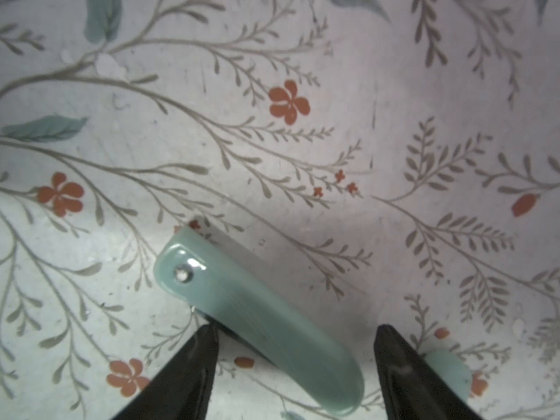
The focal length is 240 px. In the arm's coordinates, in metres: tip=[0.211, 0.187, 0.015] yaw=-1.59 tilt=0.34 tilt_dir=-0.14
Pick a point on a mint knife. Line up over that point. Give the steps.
Mint knife: at (253, 320)
Going straight down, the gripper lands at: (297, 339)
Gap right in the image ≈ -0.016 m
Gap up in the image ≈ 0.011 m
Image right, in the arm's axes = (cos(yaw), sin(yaw)) = (cos(-1.59), sin(-1.59)) = (-0.019, -1.000)
Image up, in the arm's axes = (-sin(yaw), cos(yaw)) = (1.000, -0.019)
Move = gap right × image right + gap up × image up = -0.016 × (-0.019, -1.000) + 0.011 × (1.000, -0.019) = (0.011, 0.016) m
Goal = tip + move = (0.211, 0.187) + (0.011, 0.016) = (0.222, 0.203) m
Distance to move = √(0.011² + 0.016²) = 0.019 m
Lined up before the move (within 0.02 m)? 0.019 < 0.02, so yes
